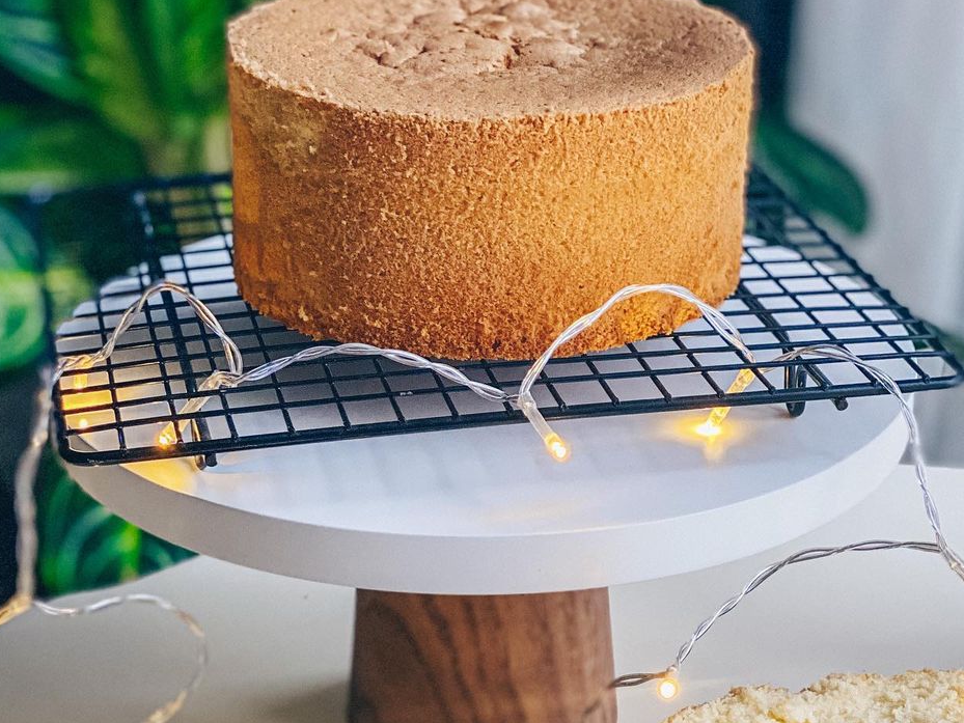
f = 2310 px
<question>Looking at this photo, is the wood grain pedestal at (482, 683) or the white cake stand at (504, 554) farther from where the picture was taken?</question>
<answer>That's the wood grain pedestal.</answer>
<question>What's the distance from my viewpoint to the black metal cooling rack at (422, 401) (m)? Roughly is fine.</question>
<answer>Around 0.67 meters.</answer>
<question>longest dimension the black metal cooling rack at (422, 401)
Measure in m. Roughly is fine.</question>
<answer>Around 0.26 meters, longest side.</answer>
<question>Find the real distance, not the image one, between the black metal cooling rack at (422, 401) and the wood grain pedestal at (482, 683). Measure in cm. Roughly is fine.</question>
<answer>approx 12 centimeters</answer>
